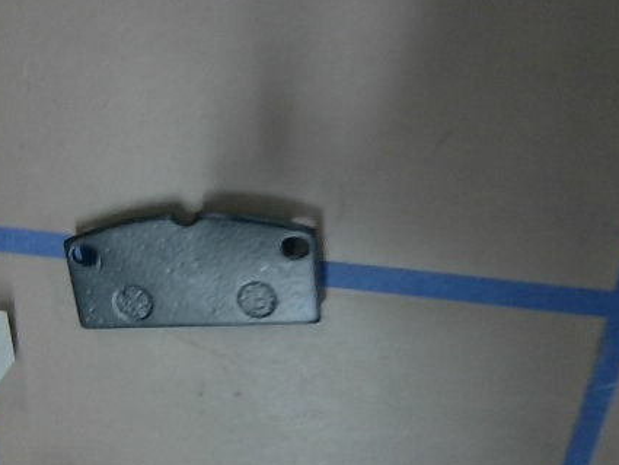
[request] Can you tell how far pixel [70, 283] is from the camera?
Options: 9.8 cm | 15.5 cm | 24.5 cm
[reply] 24.5 cm
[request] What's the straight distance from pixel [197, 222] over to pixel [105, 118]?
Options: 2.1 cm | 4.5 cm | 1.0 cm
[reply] 4.5 cm
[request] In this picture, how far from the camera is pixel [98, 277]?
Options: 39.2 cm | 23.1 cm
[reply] 23.1 cm
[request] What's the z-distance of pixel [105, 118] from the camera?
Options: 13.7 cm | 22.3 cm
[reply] 22.3 cm
